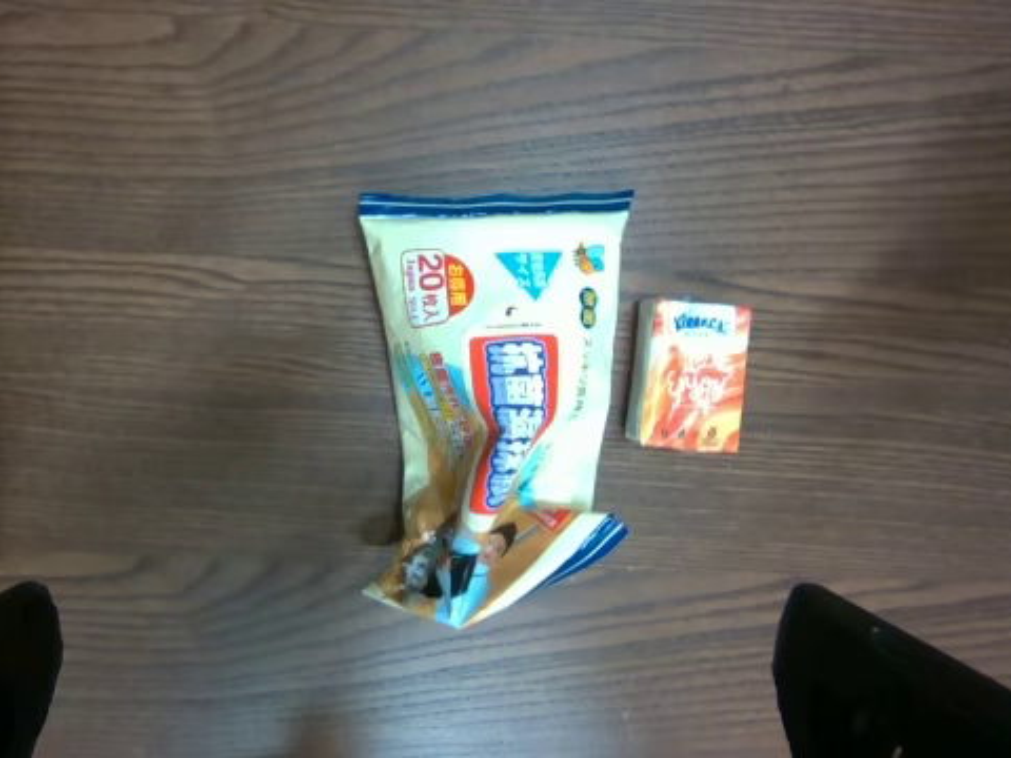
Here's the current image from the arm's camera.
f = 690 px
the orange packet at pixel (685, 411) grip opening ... 5.3 cm.
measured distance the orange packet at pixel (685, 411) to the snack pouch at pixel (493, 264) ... 12.1 cm.
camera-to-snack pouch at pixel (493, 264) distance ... 32.7 cm.
